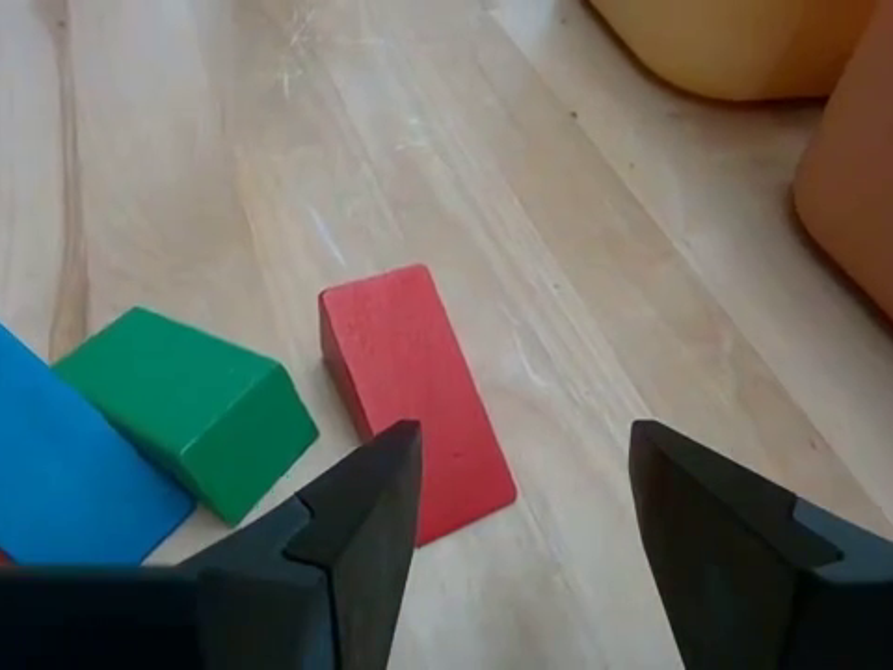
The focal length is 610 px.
Query: In the camera image, if the gripper moves a little to the right, is it moving toward or away from the green block seen at x=198, y=399?
Result: away from
Query: If a plan requires the green block seen at x=198, y=399 to be right of the gripper in the camera view, is that requirement met?
Result: no
